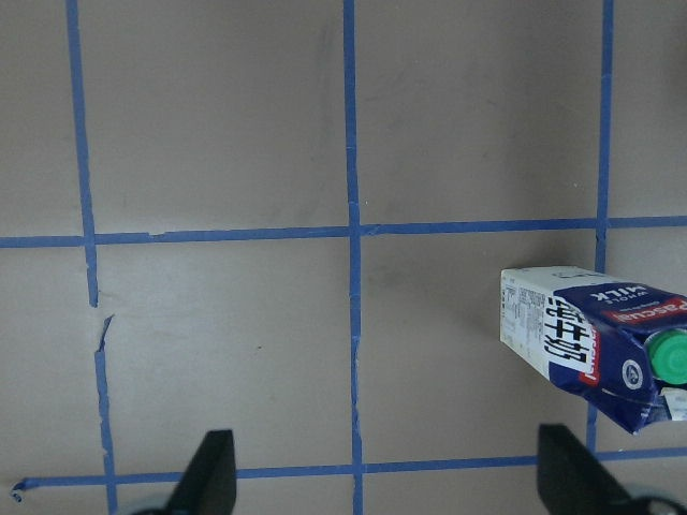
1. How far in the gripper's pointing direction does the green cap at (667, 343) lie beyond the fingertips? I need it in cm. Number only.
13.6
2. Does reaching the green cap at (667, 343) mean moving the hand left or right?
right
